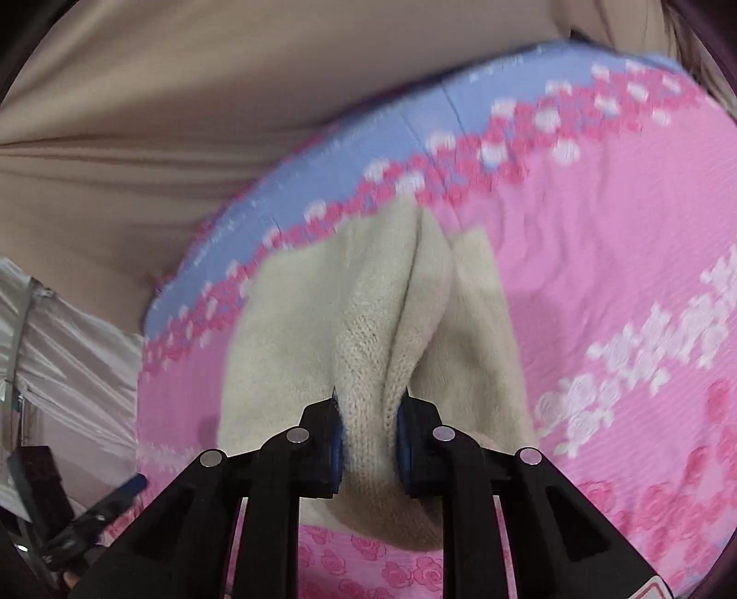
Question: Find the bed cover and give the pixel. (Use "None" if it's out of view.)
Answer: (599,276)

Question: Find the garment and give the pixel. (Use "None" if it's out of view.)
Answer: (368,323)

